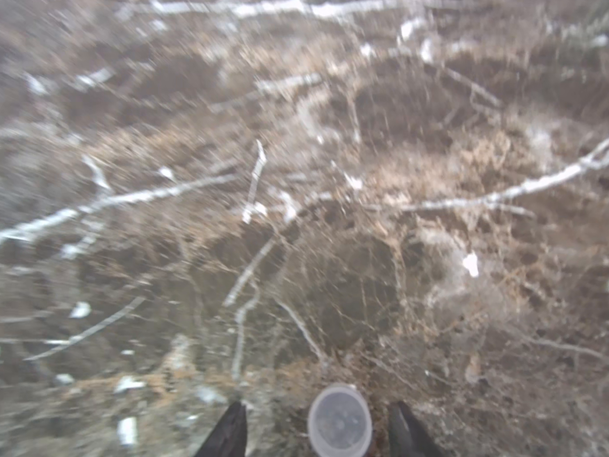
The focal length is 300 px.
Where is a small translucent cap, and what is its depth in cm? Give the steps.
Position in the image: (339, 423)
Endpoints: (307, 430), (371, 421)
Apparent span = sqrt((371 - 307)^2 + (430 - 421)^2) = 65 px
Real span ≈ 2.9 cm
Depth = focal length * real span / apparent span = 300 * 2.9 / 65 = 13.4 cm
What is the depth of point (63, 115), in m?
0.227
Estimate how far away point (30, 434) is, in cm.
14.8
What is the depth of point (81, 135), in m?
0.218
